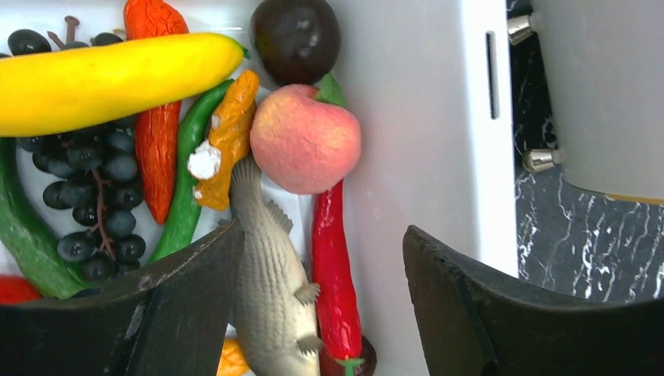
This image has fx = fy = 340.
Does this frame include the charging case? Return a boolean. False
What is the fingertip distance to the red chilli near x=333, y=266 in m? It's 0.112m.
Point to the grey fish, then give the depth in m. x=270, y=305, 0.236m
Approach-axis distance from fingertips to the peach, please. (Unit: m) The peach is 0.068m ahead.
